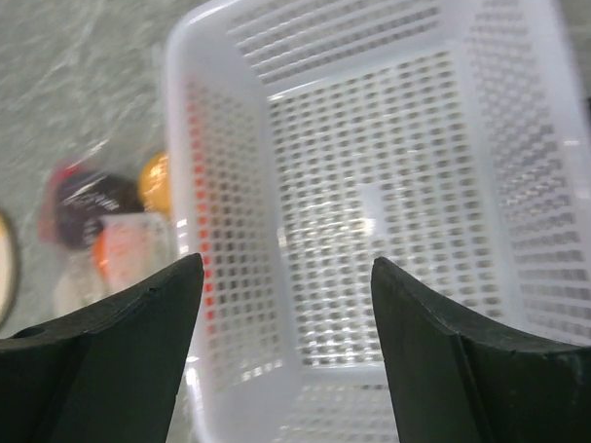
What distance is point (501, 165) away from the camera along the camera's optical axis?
279mm

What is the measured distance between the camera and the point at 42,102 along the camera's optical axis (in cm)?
53.0

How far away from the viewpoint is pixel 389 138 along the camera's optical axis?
334mm

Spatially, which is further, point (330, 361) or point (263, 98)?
point (263, 98)

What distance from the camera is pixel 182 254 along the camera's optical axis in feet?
0.934

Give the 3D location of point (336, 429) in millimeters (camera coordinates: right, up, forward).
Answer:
(29, -147, 269)

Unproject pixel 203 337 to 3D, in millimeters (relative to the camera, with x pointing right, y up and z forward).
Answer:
(-69, -87, 289)

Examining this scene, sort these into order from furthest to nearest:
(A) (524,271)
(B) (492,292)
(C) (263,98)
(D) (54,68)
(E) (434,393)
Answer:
1. (D) (54,68)
2. (C) (263,98)
3. (B) (492,292)
4. (A) (524,271)
5. (E) (434,393)

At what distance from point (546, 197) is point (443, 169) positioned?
9.8 centimetres

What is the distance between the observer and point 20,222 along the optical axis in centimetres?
52.2

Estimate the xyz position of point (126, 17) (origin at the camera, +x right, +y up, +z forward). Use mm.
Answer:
(-217, 261, 483)

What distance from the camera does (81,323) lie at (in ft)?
0.273

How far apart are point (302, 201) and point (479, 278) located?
16.5 centimetres

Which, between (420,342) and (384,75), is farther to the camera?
(384,75)

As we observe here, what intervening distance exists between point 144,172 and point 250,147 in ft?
0.328

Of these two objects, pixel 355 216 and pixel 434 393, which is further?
pixel 355 216

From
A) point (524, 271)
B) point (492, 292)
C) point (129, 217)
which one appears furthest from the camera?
point (129, 217)

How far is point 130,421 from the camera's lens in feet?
0.297

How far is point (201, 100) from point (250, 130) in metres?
0.061

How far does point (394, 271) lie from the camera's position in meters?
0.125

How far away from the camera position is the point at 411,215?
0.326 m

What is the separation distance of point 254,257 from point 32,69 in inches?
18.60

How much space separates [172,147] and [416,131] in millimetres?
202
